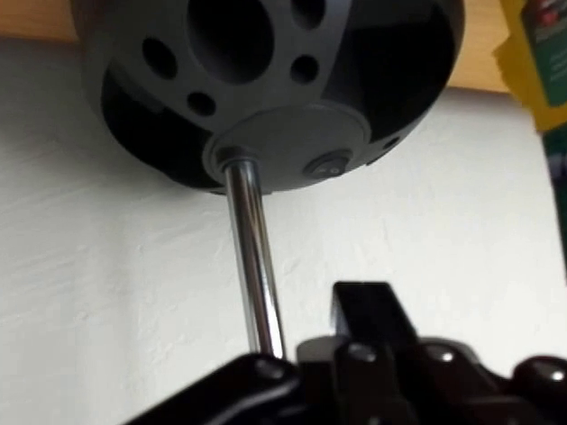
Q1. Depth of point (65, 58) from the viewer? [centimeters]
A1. 36.0 centimeters

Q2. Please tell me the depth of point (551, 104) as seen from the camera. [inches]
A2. 8.5 inches

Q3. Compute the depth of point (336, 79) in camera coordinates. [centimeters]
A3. 25.6 centimeters

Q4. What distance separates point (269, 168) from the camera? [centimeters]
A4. 27.6 centimeters

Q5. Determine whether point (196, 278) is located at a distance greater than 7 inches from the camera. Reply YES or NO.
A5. YES

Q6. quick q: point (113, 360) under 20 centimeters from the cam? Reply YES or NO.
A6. NO

